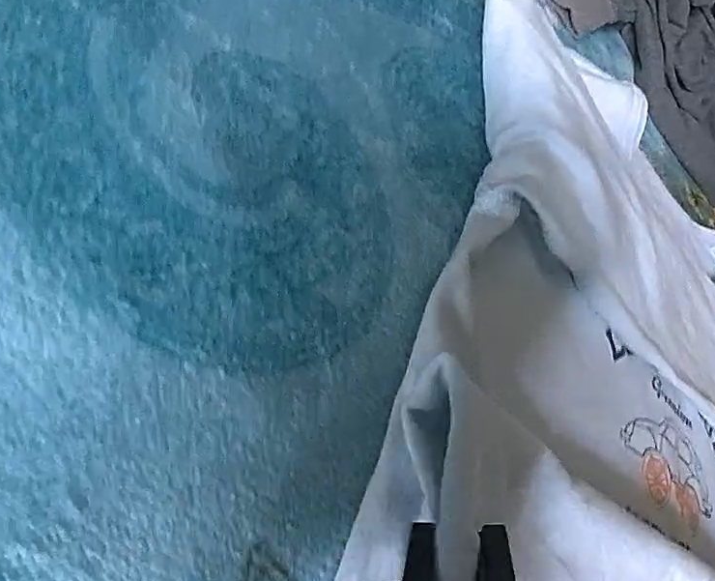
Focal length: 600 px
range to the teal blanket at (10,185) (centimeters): 11
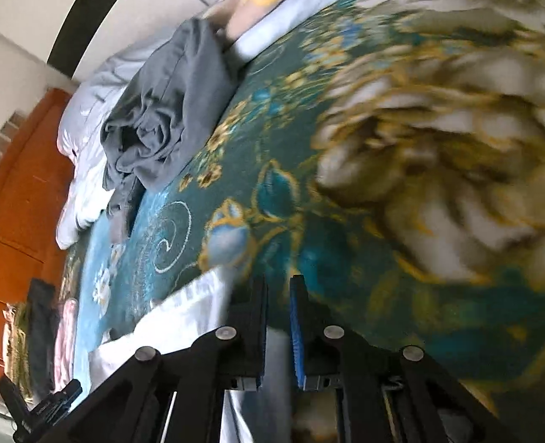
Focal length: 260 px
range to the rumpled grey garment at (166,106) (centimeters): 35
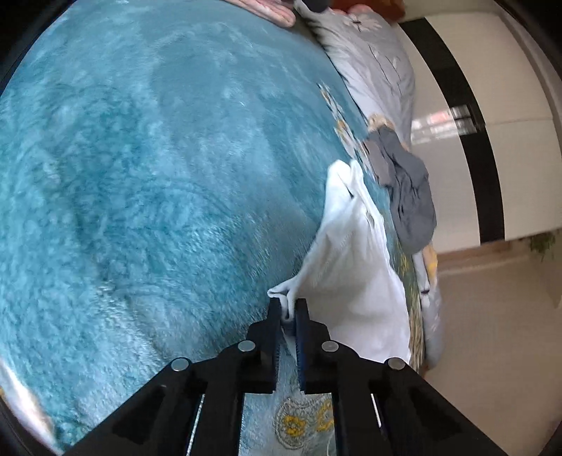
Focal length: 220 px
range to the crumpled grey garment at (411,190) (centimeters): 51
